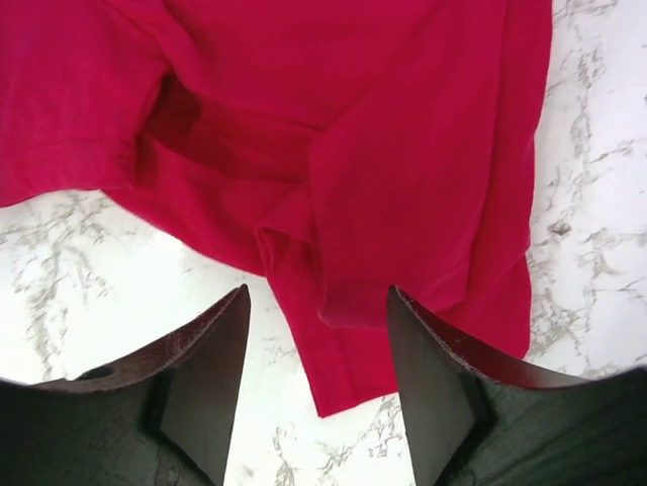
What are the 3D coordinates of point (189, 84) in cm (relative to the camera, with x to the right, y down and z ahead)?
(-6.2, -7.4, 18.3)

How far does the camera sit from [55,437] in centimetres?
4.7

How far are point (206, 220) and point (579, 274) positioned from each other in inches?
8.33

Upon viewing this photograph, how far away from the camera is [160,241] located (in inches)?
8.68

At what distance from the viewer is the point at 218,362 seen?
10.5cm

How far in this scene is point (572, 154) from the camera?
0.710 ft

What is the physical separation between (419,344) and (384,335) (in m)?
0.130

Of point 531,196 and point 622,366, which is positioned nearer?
point 531,196

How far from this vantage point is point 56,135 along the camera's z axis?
17.6cm

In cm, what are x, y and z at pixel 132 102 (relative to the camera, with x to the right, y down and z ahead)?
(-8.1, -6.1, 16.9)

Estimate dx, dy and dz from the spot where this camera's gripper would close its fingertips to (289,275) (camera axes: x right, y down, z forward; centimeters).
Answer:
(-1.5, -0.4, 5.7)

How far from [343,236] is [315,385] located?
0.337 ft

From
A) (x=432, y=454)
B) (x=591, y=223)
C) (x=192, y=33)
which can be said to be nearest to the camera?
(x=432, y=454)

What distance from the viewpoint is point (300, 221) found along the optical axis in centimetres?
18.4

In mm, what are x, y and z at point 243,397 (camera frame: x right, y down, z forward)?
(-47, 92, 237)

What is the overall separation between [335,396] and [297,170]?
131 millimetres

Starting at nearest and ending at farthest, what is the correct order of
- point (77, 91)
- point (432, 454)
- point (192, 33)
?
point (432, 454)
point (77, 91)
point (192, 33)

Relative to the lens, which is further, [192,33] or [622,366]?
[622,366]

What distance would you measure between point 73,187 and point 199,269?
0.247 ft

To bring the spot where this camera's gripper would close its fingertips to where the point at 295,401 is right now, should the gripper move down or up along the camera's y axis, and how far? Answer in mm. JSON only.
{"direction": "down", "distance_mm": 74}

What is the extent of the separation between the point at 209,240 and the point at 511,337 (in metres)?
0.167

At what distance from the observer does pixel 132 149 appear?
0.569ft

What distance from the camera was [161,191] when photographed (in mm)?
184

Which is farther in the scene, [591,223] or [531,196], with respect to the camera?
[591,223]

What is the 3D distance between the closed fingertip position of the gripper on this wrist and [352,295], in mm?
27

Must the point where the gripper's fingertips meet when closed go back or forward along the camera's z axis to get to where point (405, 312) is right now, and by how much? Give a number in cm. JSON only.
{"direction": "back", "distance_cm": 3.1}

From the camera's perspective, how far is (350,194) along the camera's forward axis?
0.590 ft
